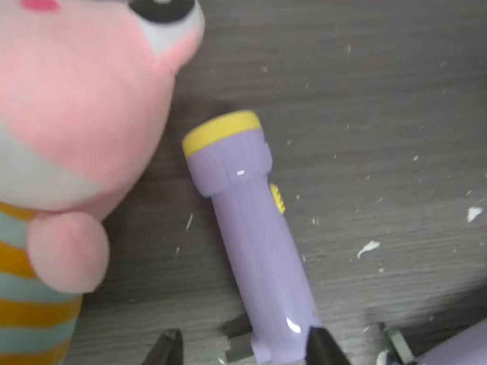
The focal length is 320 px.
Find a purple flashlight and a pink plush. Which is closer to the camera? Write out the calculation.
Purple flashlight: at (248, 231), depth ≈ 15.9 cm
Pink plush: at (53, 103), depth ≈ 11.2 cm
Comparison: 11.2 < 15.9
Answer: pink plush
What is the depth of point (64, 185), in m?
0.121
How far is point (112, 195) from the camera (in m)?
0.139
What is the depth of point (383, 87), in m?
0.214
